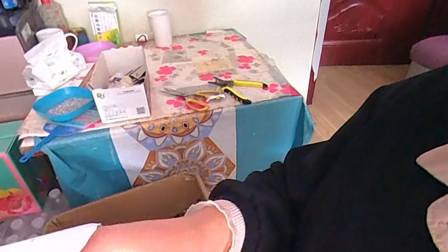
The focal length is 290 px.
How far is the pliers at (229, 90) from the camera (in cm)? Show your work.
Edges: (208, 81), (266, 88)
Physical size across the view ≈ 17.1 cm
Size in the image = √((266 − 208)² + (88 − 81)²) = 58 px
Depth = focal length × physical size ÷ size in the image = 290 × 17.1 ÷ 58 = 85.5 cm
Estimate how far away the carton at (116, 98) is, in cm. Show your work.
Edges: (120, 47), (120, 121)
Physical size across the view ≈ 20.4 cm
Size in the image = 121 − 47 = 74 px
Depth = focal length × physical size ÷ size in the image = 290 × 20.4 ÷ 74 = 79.9 cm
